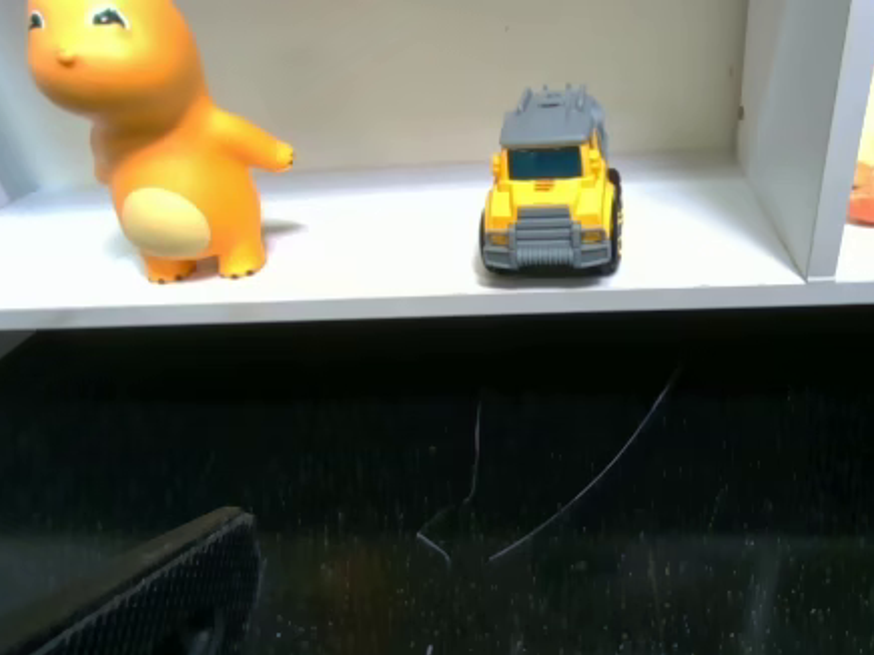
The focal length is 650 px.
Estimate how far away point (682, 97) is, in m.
0.422
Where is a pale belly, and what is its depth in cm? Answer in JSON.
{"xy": [167, 221], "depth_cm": 30.5}
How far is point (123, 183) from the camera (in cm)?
30.0
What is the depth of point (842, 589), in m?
0.260
